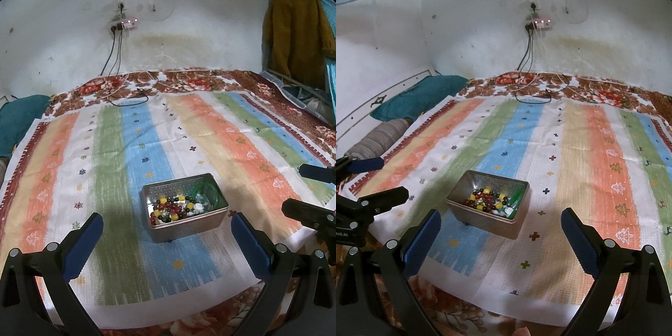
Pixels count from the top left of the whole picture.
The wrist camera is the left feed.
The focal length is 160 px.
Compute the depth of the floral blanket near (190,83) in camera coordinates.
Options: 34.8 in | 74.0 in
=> 34.8 in
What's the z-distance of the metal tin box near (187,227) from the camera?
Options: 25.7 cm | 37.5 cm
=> 25.7 cm
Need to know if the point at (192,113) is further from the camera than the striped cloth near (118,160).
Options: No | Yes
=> Yes
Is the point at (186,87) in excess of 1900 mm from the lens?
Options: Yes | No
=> No
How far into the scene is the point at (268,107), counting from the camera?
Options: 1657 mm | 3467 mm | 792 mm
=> 792 mm
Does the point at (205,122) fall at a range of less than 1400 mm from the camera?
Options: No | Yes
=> Yes
